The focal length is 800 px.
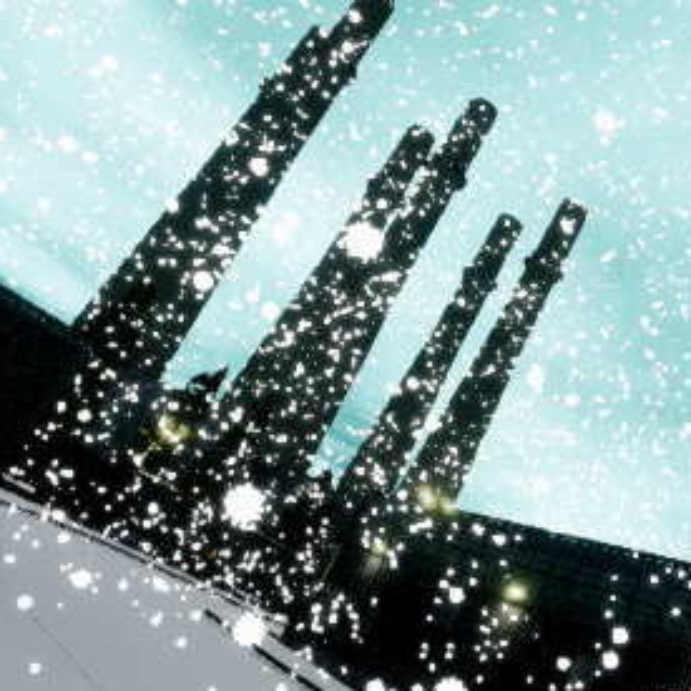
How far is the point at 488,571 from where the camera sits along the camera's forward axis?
29458 millimetres

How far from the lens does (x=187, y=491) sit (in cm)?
7346

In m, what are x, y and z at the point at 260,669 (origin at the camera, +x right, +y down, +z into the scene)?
(-2.34, 10.07, 25.46)

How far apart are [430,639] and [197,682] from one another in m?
14.4

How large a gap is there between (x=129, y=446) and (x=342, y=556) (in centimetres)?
3828

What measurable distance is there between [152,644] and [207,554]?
41.4 m

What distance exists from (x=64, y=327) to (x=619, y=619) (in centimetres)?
1891

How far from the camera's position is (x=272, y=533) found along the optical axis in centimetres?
8124

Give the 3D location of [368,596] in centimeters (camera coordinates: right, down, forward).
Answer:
(127, 1082, 3437)

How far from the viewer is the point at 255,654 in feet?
94.8

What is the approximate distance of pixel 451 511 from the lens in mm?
33048

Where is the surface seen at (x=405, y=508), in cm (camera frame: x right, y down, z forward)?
(286, 710, 3424)

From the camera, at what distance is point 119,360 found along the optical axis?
2880 inches

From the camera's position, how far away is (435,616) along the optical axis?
30.1 m

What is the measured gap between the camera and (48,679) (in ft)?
33.5

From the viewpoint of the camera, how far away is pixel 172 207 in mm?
10529
